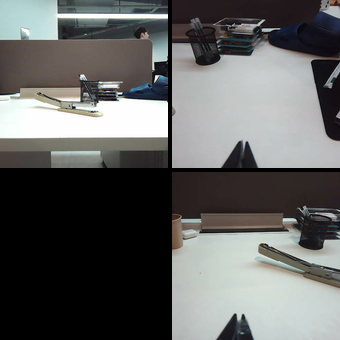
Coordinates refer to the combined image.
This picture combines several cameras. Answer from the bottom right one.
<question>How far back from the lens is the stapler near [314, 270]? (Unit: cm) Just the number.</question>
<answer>38.5</answer>
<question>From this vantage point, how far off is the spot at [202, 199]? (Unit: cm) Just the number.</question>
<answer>68.5</answer>
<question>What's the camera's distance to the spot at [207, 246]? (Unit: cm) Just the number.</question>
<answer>53.0</answer>
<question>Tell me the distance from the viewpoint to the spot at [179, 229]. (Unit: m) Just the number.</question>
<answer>0.497</answer>
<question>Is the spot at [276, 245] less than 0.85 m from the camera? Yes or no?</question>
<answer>Yes.</answer>
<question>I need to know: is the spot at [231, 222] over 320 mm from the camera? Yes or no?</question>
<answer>Yes.</answer>
